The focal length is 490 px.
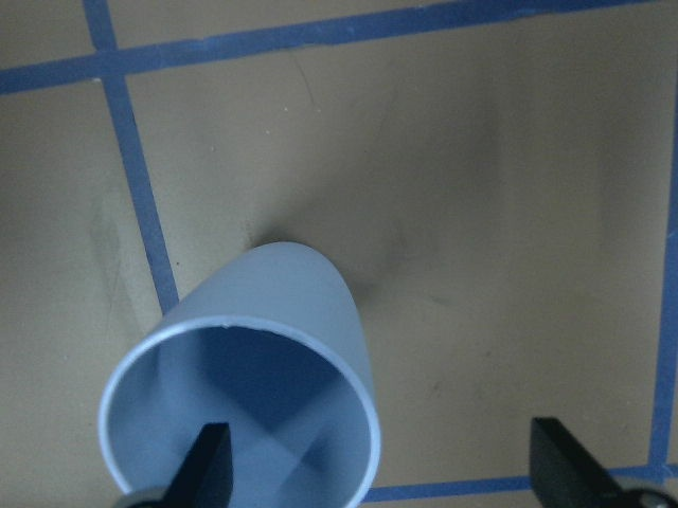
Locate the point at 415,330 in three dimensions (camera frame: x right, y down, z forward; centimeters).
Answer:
(3.6, 3.7, 23.9)

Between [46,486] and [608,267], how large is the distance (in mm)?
321

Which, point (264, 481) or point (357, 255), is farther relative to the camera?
point (357, 255)

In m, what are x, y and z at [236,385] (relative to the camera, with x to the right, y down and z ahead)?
(-0.044, 0.056, 0.209)

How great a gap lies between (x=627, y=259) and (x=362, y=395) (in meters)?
0.16

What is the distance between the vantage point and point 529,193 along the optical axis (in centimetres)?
21.5

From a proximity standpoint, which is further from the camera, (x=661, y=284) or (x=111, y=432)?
(x=661, y=284)

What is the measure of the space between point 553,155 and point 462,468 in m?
0.17

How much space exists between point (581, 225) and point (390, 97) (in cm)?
10.2

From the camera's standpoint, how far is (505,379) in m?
0.25

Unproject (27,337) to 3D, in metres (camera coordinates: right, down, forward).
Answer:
(-0.157, 0.042, 0.246)

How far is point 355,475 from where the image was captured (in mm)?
146

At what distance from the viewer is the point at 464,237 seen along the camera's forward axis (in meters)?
0.22

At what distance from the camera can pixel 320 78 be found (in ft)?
0.66

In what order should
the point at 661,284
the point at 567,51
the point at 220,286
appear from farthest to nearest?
the point at 661,284 → the point at 567,51 → the point at 220,286

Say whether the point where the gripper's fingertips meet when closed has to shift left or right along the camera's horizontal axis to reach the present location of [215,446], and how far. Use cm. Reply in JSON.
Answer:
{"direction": "left", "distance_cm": 4.5}

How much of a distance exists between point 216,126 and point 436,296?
0.411ft

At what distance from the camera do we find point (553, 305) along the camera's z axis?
23.2cm

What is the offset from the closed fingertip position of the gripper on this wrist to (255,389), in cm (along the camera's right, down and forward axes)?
(-4.8, 0.1, 5.2)

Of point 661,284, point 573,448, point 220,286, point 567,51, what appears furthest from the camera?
point 661,284

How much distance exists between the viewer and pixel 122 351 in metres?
0.25

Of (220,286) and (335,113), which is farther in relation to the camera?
(335,113)

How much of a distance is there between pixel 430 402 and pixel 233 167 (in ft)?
0.50

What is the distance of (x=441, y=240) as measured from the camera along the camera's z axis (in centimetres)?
22.3

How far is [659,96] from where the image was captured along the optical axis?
0.657 ft

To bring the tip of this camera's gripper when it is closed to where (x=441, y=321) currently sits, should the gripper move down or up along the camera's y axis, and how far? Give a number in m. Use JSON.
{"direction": "up", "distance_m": 0.025}

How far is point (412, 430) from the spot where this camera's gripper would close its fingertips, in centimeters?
10.7
